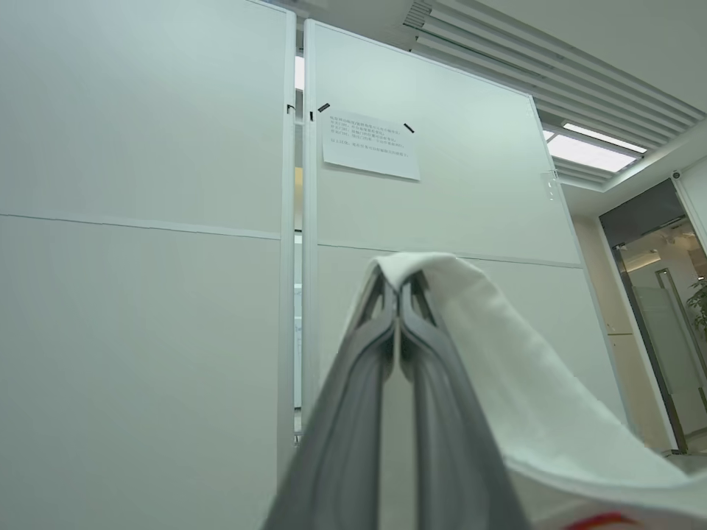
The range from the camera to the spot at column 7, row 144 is 72.3 cm.
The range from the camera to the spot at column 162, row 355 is 70.8 cm.
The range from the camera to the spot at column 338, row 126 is 105.2 cm.
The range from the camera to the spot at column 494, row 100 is 139.8 cm.
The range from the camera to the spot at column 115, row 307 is 70.6 cm.
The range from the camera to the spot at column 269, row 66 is 102.9 cm.
